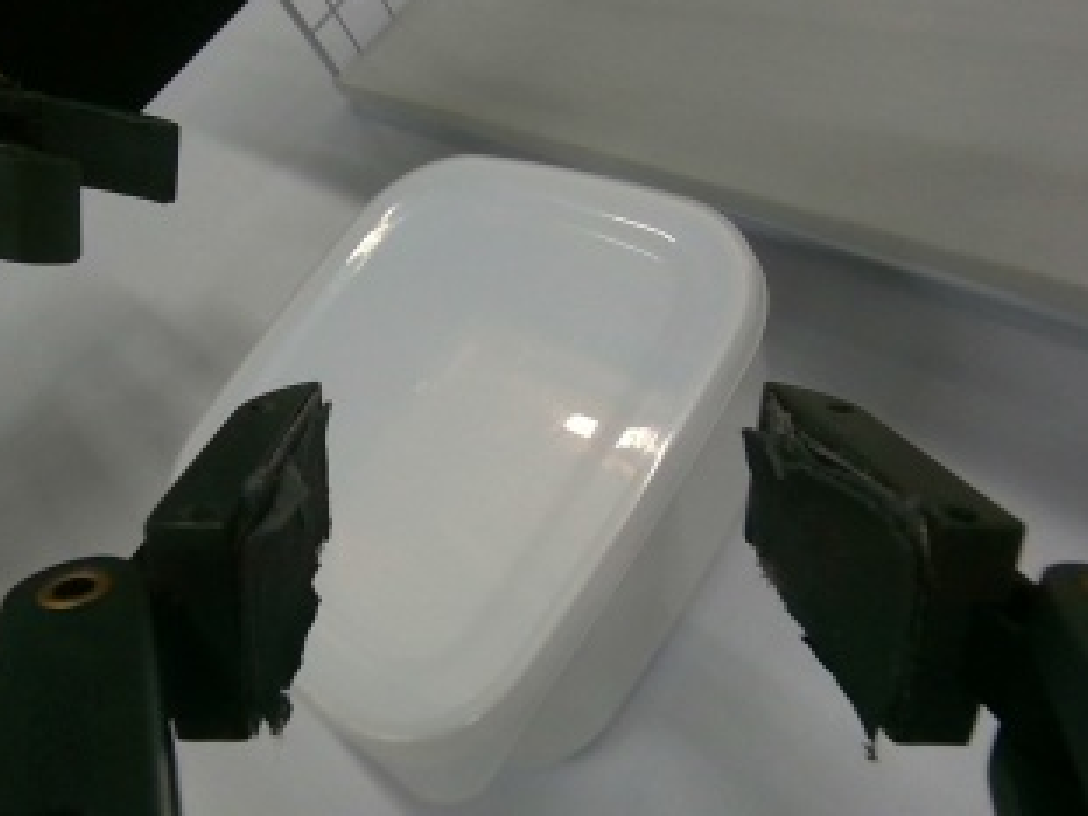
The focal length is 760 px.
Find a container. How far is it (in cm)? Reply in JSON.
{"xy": [519, 327], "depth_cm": 16.3}
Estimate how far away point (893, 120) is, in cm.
20.5
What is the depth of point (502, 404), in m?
0.15
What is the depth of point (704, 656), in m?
0.18
